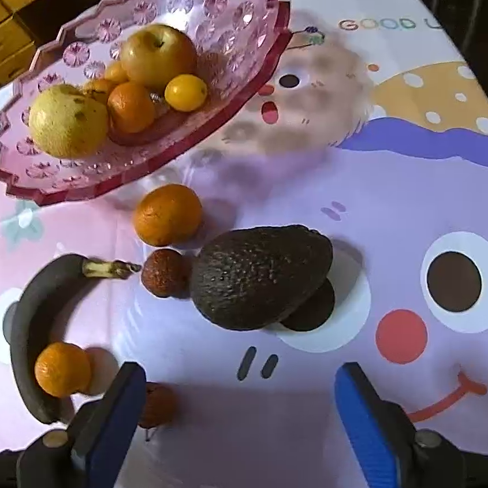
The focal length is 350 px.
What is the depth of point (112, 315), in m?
0.244
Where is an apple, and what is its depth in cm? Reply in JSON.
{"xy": [157, 53], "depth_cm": 24.0}
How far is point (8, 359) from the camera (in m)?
0.259
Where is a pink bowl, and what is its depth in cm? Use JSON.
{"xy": [234, 19], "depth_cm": 25.4}
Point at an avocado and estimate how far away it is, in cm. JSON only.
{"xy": [250, 277], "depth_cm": 17.5}
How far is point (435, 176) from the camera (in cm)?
21.5
